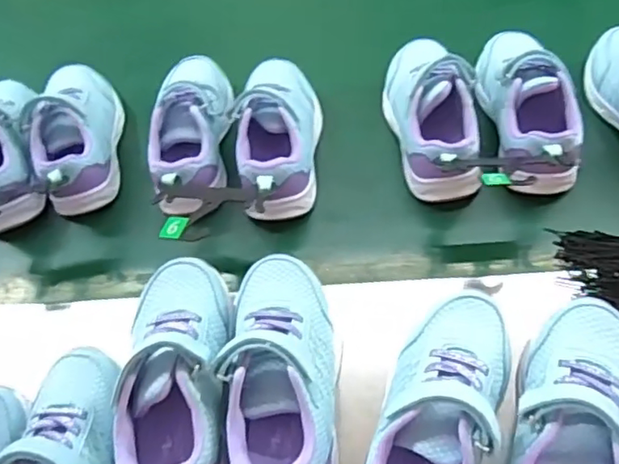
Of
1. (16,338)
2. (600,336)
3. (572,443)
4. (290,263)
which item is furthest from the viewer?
(16,338)

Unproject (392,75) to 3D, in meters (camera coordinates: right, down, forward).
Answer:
(0.080, -0.152, 0.571)

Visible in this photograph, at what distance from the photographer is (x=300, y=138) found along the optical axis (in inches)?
20.11

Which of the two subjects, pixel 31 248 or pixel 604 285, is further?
pixel 31 248

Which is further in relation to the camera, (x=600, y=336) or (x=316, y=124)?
(x=316, y=124)

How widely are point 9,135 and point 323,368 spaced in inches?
14.62

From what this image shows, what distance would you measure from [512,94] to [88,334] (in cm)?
46.3

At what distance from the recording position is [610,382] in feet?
1.153

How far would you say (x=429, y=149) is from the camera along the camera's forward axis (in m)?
0.489

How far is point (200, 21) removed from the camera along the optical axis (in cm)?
133.3

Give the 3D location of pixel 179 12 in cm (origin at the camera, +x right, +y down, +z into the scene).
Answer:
(-29.1, -49.1, 131.8)

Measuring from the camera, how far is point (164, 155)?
0.546m

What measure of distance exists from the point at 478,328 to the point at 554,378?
5.6 centimetres

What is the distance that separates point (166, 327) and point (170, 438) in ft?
0.243

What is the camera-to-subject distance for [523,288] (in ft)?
1.660

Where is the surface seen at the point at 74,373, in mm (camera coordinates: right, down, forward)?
(-164, 98, 411)

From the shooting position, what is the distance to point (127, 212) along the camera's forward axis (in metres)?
0.593

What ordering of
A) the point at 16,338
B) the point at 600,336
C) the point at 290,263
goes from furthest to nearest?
1. the point at 16,338
2. the point at 290,263
3. the point at 600,336

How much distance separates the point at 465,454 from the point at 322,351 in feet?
0.375

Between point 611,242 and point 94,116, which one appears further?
point 94,116

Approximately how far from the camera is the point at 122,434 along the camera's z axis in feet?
1.216

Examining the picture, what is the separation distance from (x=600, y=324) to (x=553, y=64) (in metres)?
0.233

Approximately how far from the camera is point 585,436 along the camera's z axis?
1.110ft
